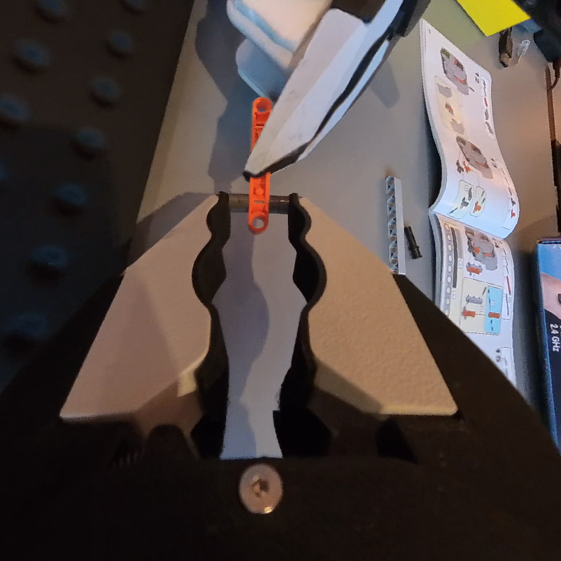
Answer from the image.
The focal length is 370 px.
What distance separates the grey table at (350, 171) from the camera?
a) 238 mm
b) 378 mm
a)

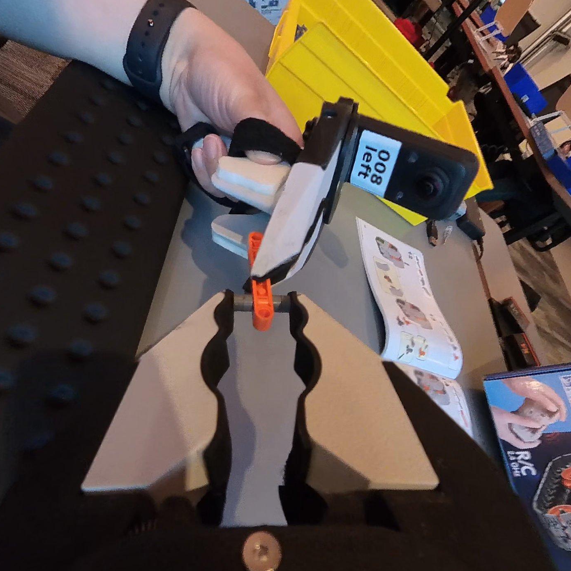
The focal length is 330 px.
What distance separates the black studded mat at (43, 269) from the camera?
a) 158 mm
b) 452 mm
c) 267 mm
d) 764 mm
a)

